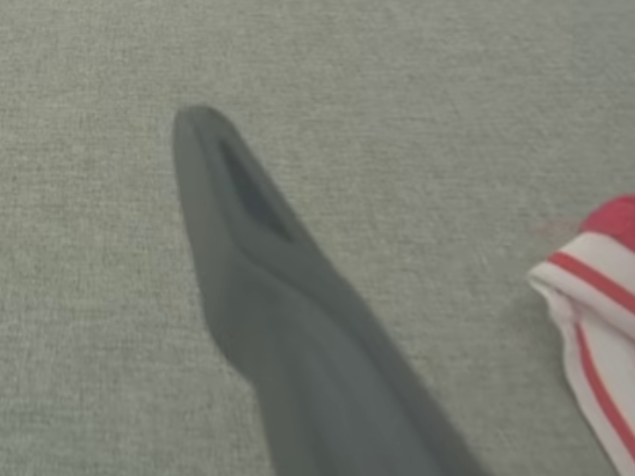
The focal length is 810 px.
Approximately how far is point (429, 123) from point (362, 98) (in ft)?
0.075

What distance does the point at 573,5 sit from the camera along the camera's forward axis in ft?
1.145

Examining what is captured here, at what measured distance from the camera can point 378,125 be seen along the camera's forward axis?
10.97 inches

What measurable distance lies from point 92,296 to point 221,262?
0.454 ft

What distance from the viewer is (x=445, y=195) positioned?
25.9 cm

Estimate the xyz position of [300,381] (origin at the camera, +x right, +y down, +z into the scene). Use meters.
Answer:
(-0.002, 0.012, 0.077)

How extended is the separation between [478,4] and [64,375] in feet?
0.760

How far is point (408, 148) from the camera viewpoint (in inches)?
10.70

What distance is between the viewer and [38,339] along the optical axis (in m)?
0.205

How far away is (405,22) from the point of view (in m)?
0.330

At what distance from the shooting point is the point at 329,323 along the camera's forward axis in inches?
3.08

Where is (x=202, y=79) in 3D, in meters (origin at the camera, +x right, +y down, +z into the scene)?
(-0.039, -0.056, 0.289)

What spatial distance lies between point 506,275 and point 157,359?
0.313 ft

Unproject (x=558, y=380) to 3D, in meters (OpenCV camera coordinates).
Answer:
(0.053, 0.031, 0.222)

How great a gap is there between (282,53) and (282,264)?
0.762 ft

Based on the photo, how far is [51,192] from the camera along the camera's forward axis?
0.783 ft

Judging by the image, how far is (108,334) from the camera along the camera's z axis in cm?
20.9
